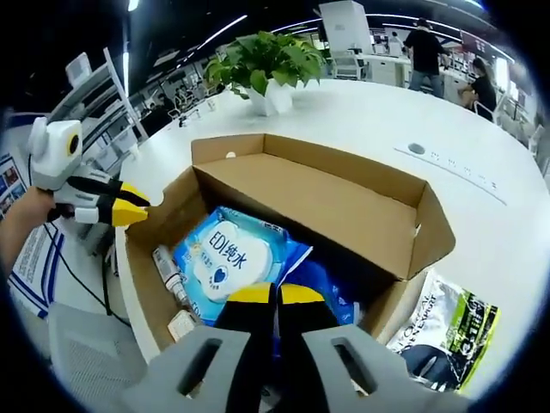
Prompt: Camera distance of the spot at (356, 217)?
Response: 15.0cm from the camera.

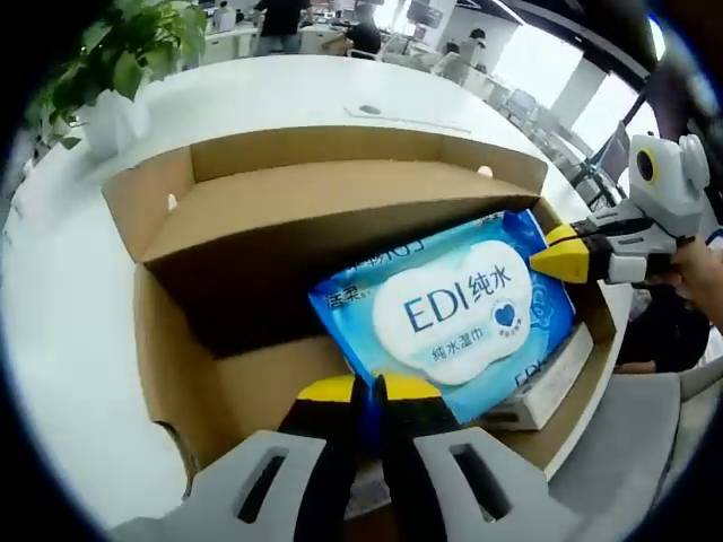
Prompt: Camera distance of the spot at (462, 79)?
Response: 252.1cm from the camera.

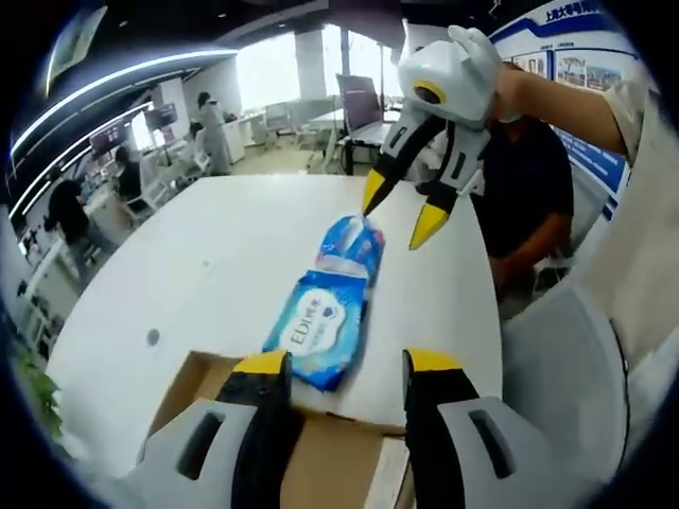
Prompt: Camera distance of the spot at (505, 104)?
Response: 13.4cm from the camera.

